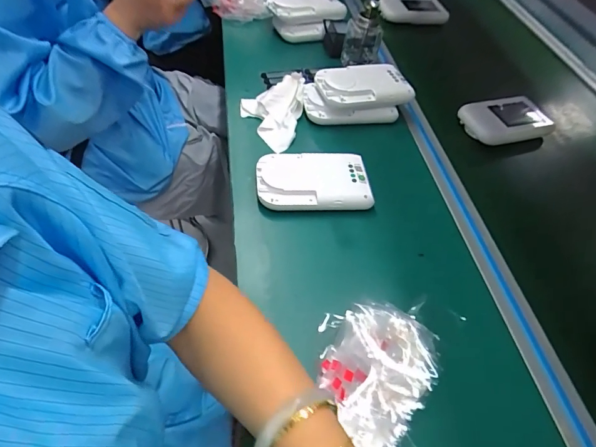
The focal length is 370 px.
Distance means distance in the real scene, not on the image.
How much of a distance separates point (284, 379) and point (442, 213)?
33.5 cm

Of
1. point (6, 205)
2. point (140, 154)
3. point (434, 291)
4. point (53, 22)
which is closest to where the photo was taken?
point (6, 205)

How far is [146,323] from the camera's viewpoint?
24.5 centimetres

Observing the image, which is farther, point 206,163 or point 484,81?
point 484,81

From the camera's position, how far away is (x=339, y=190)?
1.607 ft

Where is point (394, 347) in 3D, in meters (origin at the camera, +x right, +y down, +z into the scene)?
(0.095, 0.122, 0.366)

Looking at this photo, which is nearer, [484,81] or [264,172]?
[264,172]

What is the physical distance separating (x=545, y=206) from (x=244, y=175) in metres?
1.016

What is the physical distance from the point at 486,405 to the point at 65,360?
501 millimetres

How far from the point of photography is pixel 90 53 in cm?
52.4

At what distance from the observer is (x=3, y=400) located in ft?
0.508

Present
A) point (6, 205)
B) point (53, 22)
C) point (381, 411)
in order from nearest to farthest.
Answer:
point (6, 205) < point (381, 411) < point (53, 22)

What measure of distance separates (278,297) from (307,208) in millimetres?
121

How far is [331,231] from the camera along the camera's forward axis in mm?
483

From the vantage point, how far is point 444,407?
0.509m

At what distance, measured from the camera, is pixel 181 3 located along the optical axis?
0.528 metres

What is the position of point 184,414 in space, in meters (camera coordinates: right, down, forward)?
(-0.126, 0.213, 0.413)

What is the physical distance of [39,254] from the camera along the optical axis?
0.579ft

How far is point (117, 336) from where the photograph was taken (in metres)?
0.225

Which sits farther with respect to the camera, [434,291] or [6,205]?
[434,291]

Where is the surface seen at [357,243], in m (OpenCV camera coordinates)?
(0.077, 0.026, 0.482)

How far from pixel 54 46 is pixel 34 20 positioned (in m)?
0.035

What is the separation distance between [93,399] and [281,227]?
1.031ft
